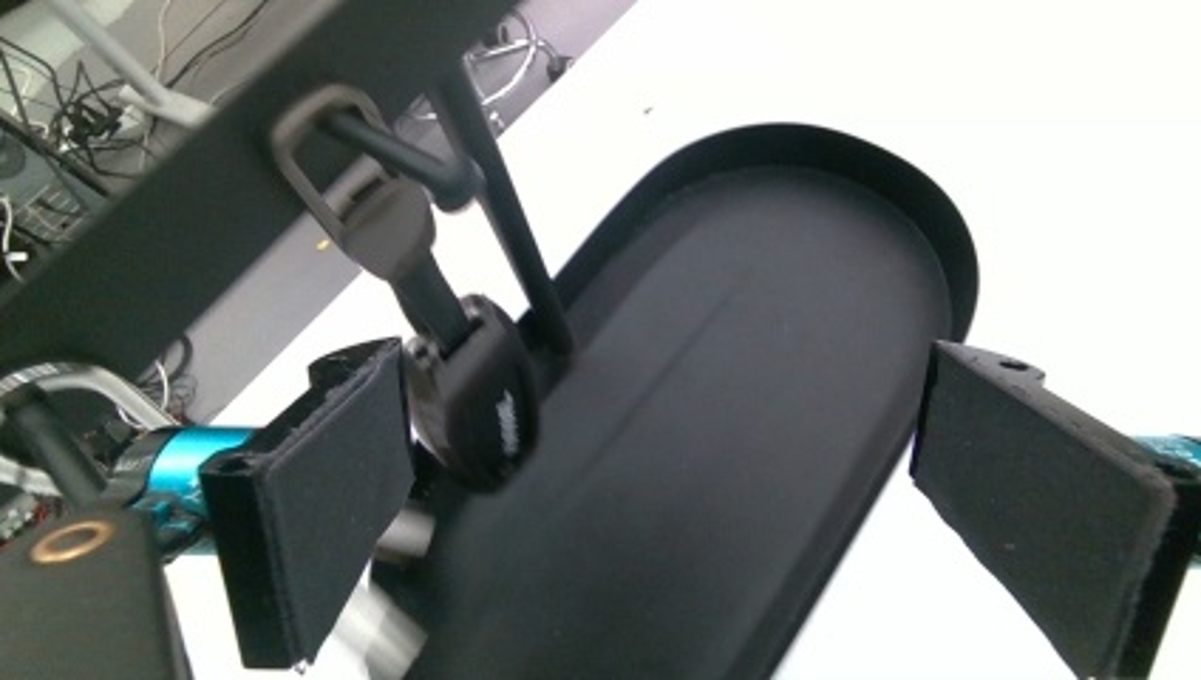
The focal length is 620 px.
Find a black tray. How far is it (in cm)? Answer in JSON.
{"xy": [766, 287], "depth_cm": 28.1}
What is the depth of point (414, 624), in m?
0.24
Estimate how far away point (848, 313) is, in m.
0.27
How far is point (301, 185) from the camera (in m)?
0.11
